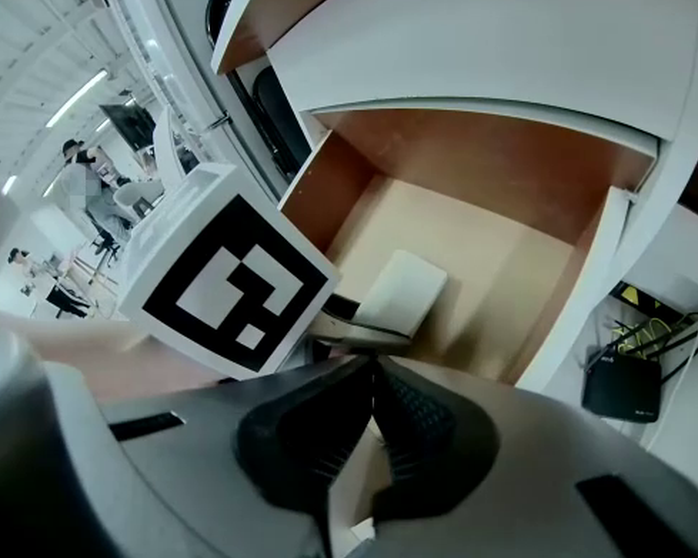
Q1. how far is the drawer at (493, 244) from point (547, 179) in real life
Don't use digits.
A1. Nine centimetres.

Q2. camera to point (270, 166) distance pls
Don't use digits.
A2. Forty-eight centimetres.

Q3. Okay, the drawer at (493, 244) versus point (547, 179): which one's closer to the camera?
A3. Point (547, 179).

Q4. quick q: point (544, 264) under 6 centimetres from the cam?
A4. No.

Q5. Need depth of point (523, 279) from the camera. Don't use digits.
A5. Sixteen centimetres.

